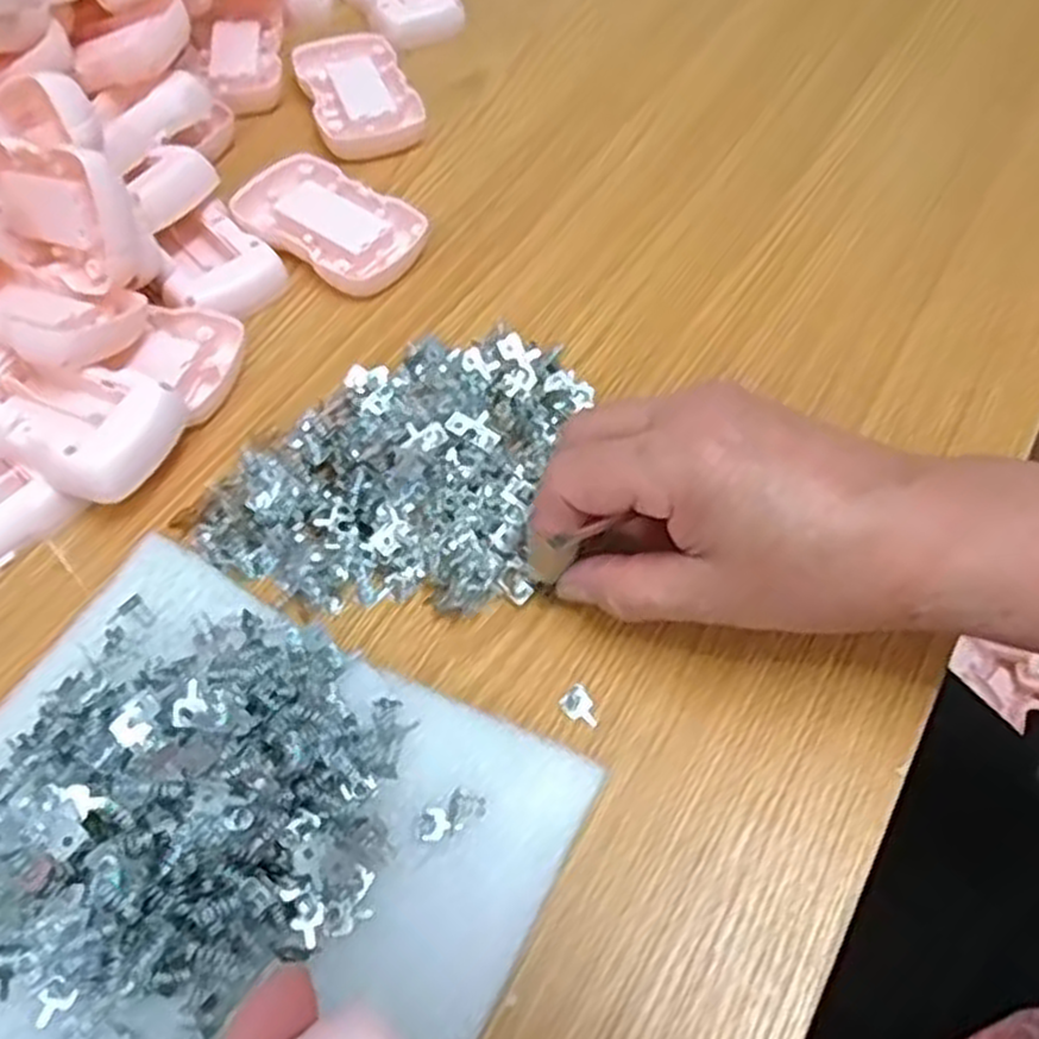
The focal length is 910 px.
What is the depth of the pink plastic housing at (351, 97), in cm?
47.7
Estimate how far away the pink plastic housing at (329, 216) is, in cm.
42.3
